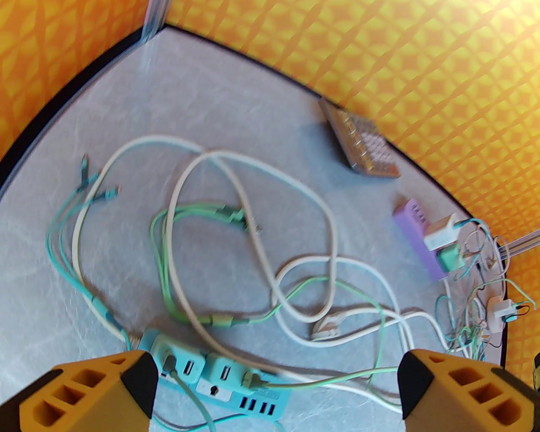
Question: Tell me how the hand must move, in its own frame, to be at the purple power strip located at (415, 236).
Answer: right 27.3 cm, down 13.7 cm, forward 32.0 cm

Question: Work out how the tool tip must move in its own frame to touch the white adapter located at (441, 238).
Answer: right 30.7 cm, down 12.2 cm, forward 28.5 cm

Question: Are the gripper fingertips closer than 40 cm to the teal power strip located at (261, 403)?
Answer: yes

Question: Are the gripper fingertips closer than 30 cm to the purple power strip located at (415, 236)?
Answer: no

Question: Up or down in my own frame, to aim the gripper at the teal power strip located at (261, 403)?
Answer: down

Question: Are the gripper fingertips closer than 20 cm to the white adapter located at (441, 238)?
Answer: no

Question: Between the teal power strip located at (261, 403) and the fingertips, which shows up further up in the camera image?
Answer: the fingertips

